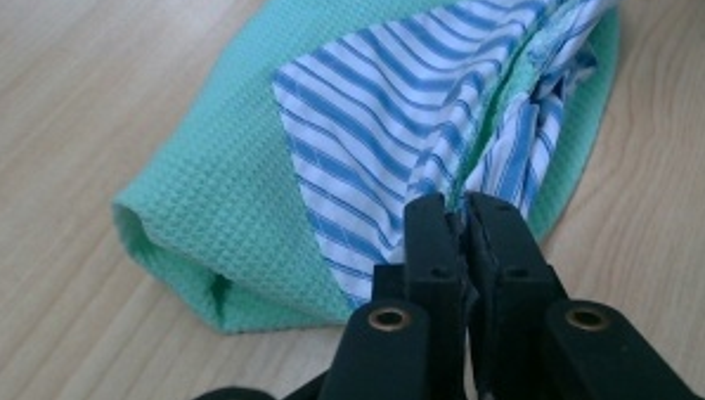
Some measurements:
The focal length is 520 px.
what depth is the spot at pixel x=13, y=230 at
Give it in millimeters. Roughly is fine.
Answer:
around 183 mm
Between the spot at pixel x=13, y=230 and the spot at pixel x=5, y=301, what's the distance? Give it in millimeters. Roughly is fine.
Answer:
around 25 mm
Which has the lower depth value, the spot at pixel x=5, y=301 or the spot at pixel x=185, y=50?
Answer:
the spot at pixel x=5, y=301
Who is nearer to the camera, the spot at pixel x=602, y=55 or the spot at pixel x=304, y=192?
Answer:
the spot at pixel x=304, y=192
Is the spot at pixel x=649, y=105 in excess of 100 mm from the lens?
Answer:
yes
Please report the distance between the lens and the spot at pixel x=195, y=190. Give it in millimeters. Roughly is fine.
Answer:
around 130 mm
